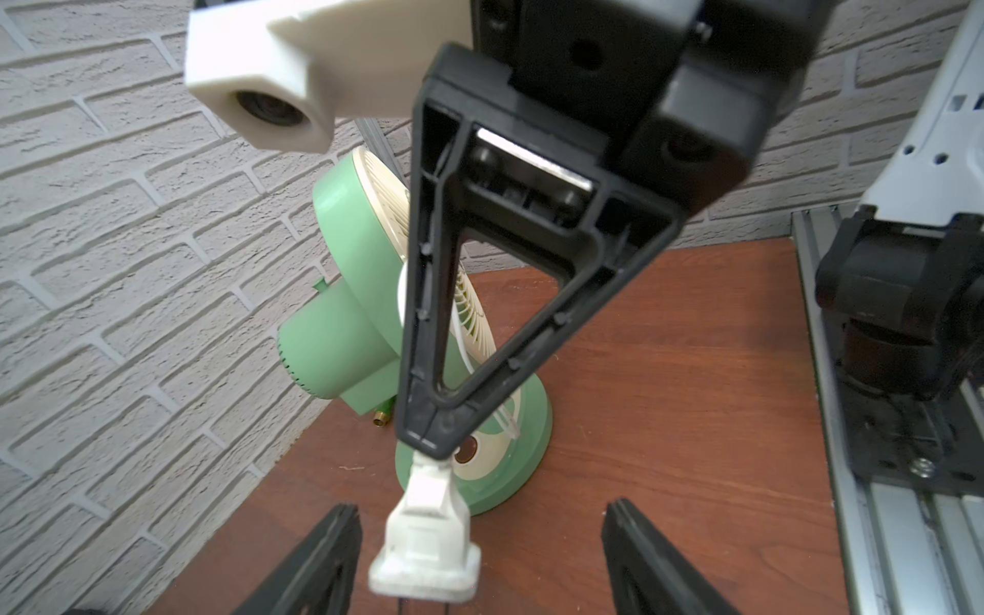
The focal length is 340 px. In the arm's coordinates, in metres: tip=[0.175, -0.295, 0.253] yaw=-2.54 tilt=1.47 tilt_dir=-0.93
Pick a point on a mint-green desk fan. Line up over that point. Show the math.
Mint-green desk fan: pixel (340, 342)
Spot straight below the gripper: below the picture
Offset right in the picture ≈ -0.156 m
Offset up in the picture ≈ 0.193 m
Picture right, in the arm's axes = (cos(yaw), sin(yaw)) = (cos(-2.54), sin(-2.54)) = (-0.824, -0.566)
Picture up, in the arm's axes = (-sin(yaw), cos(yaw)) = (0.566, -0.824)
Move = offset right × picture right + offset up × picture up = -0.156 × (-0.824, -0.566) + 0.193 × (0.566, -0.824) = (0.238, -0.071) m
Target = tip + move = (0.175, -0.295) + (0.238, -0.071) = (0.413, -0.366) m
Distance to move = √(0.238² + (-0.071)²) = 0.248 m
Lined up before the move (within 0.02 m)? 0.248 ≥ 0.02, so no
